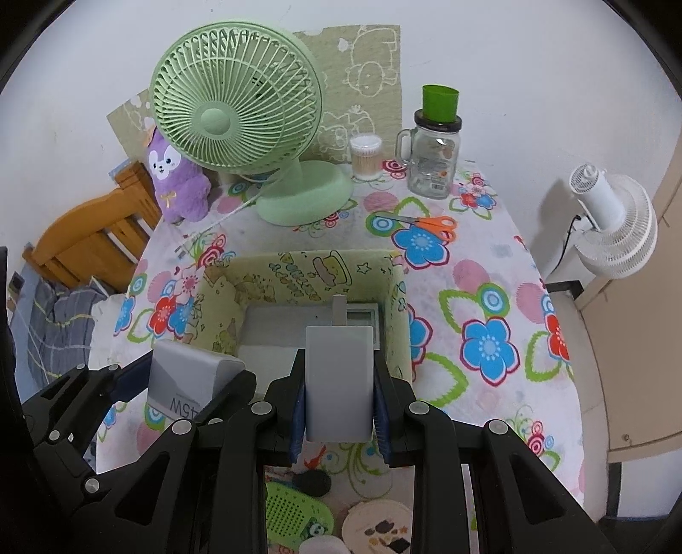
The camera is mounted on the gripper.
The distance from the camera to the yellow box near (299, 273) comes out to 262 mm.
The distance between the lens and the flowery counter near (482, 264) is 328 mm.
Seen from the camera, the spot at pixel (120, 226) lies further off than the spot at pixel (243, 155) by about 267 mm.
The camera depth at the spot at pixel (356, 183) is 451 mm.
